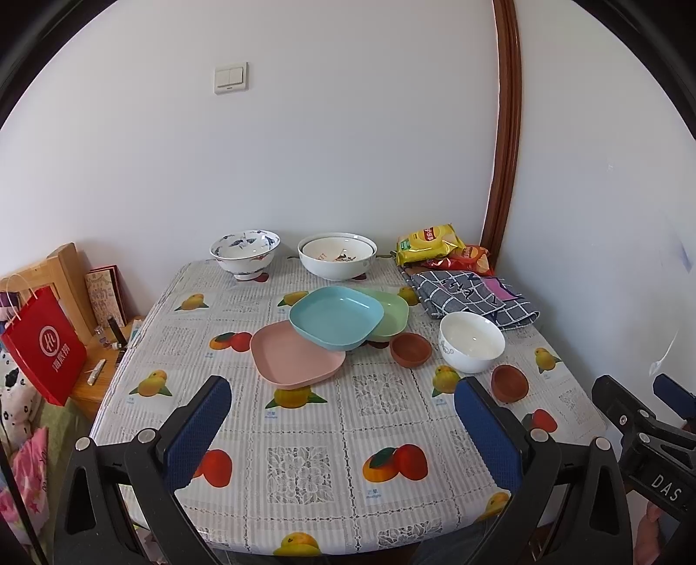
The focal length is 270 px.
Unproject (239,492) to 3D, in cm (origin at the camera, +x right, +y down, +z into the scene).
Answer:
(-12.3, 22.4, 23.9)

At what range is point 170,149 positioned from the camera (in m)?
0.525

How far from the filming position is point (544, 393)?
362mm

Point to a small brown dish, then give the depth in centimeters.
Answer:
[410, 350], 44.4 centimeters

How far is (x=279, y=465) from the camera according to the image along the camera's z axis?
0.912ft

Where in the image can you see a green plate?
(389, 313)

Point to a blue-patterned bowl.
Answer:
[245,252]

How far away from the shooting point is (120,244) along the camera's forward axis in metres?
0.629

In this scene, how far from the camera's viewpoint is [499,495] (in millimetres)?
232

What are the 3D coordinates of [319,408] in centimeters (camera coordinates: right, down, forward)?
(-3.5, 15.0, 35.7)

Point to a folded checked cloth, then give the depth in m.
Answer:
(472, 295), 0.565 m

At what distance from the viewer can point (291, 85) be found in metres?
0.499

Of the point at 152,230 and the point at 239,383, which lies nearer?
the point at 239,383

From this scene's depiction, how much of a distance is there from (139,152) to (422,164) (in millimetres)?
823

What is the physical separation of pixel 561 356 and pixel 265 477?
73.8 cm

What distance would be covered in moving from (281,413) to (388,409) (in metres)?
0.151

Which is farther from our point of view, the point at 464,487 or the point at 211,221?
the point at 211,221

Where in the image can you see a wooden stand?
(69, 277)

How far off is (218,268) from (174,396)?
0.427 meters

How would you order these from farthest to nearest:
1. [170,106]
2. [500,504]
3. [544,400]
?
[170,106]
[544,400]
[500,504]

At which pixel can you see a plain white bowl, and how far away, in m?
[471,342], 0.441 m

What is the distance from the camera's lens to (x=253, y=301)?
56.0 cm

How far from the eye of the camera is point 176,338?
17.57 inches
